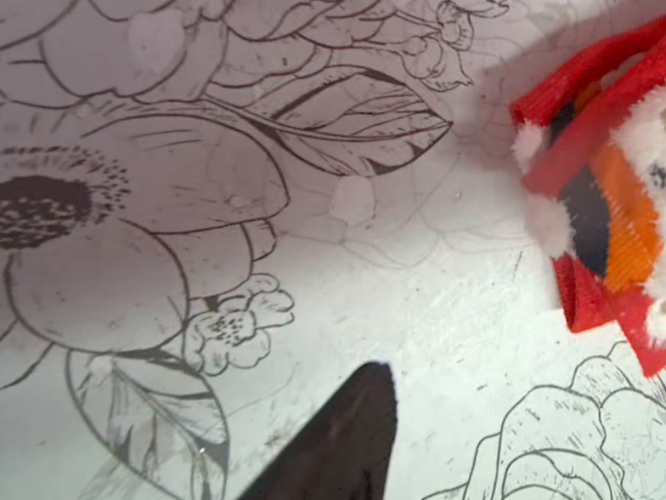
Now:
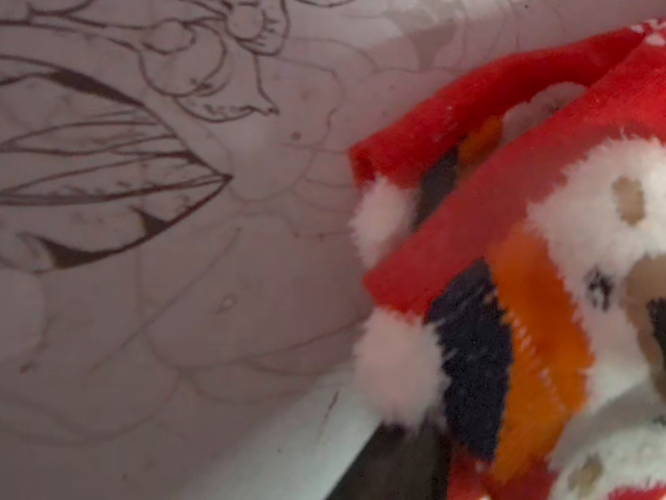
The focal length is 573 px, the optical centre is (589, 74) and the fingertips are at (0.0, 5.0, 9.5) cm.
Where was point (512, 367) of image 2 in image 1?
[611, 223]
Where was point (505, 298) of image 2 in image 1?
[602, 184]
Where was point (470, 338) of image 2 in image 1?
[584, 207]
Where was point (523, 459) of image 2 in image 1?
[625, 281]
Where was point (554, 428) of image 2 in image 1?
[642, 263]
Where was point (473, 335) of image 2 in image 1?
[585, 206]
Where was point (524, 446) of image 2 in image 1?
[625, 272]
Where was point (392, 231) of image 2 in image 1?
[535, 151]
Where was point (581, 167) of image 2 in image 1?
[640, 105]
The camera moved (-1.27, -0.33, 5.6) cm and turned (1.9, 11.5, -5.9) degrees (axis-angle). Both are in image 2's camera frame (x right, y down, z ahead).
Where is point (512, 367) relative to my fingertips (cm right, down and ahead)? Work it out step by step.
In image 1: (611, 223)
Lens distortion: small
Corrected for the turn = (611, 223) rotated by (-1.9, -11.5, 5.9) degrees = (478, 241)
Disparity in y = 241 - 367 = -126 px
Pixels from centre = 241 - 74 = 167 px
Depth = (focal length * move down - pixels from centre * move ahead) / disparity = (573 * (-0.33) - 167 * 5.6) / (-126) = (-189.09 - 935.2) / (-126) = -1124.29 / (-126) = 8.9 cm
Right of the camera: about -1.2 cm
Down from the camera: about 4.3 cm
From the fingertips = (right, down, depth) - fingertips = (-1.2, 4.3, 8.9) - (0.0, 5.0, 9.5) = (-1.2, -0.7, -0.6) cm
Between the fingers? yes
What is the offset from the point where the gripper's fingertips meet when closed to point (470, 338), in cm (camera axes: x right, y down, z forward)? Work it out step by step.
In image 1: (584, 207)
Lens distortion: small
Corrected for the turn = (584, 207) rotated by (-1.9, -11.5, 5.9) degrees = (452, 223)
Disparity in y = 223 - 338 = -115 px
Pixels from centre = 223 - 74 = 149 px
Depth = (focal length * move down - pixels from centre * move ahead) / disparity = (573 * (-0.33) - 149 * 5.6) / (-115) = (-189.09 - 834.4) / (-115) = -1023.49 / (-115) = 8.9 cm
Right of the camera: about -1.8 cm
Down from the camera: about 3.8 cm
From the fingertips = (right, down, depth) - fingertips = (-1.8, 3.8, 8.9) - (0.0, 5.0, 9.5) = (-1.8, -1.2, -0.6) cm
Between the fingers? maybe
